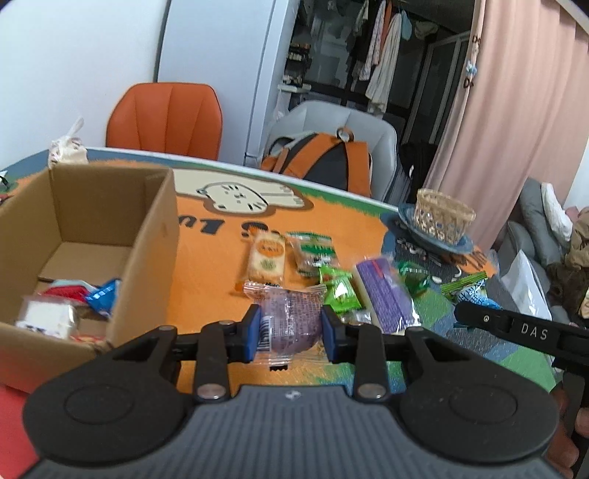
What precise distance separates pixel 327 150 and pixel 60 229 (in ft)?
2.559

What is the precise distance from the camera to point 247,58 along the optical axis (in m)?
0.931

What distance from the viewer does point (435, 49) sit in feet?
7.236

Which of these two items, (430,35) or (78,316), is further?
(430,35)

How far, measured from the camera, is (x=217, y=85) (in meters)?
0.994

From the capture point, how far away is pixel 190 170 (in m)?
0.524

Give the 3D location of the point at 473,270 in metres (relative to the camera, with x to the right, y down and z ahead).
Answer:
(0.332, 0.044, 0.423)

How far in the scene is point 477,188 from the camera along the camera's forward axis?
1.499 meters

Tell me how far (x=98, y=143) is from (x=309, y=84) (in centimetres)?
268.6

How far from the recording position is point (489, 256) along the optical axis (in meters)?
1.646

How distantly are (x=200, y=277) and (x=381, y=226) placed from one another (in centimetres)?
33.4

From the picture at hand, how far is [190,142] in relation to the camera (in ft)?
3.294

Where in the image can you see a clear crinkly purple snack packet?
(288, 322)

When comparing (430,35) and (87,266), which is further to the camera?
(430,35)

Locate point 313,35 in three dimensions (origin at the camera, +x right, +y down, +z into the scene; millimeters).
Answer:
(252, -2516, 2577)

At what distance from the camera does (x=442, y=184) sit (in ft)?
4.938

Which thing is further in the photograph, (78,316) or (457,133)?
(457,133)

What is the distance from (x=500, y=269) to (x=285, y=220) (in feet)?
6.194
